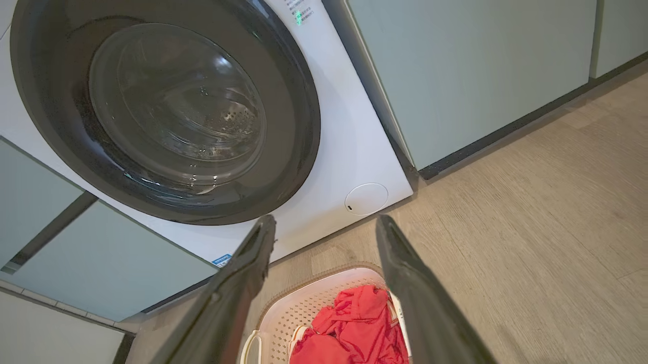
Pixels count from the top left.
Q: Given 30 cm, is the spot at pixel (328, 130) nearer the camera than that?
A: no
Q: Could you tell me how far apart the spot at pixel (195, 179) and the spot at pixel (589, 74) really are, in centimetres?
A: 89.5 cm
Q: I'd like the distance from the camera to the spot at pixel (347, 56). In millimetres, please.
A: 427 mm
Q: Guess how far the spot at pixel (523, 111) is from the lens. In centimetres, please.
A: 55.0 cm
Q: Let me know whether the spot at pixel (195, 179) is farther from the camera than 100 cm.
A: no
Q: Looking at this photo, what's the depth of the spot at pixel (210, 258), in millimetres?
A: 717 mm
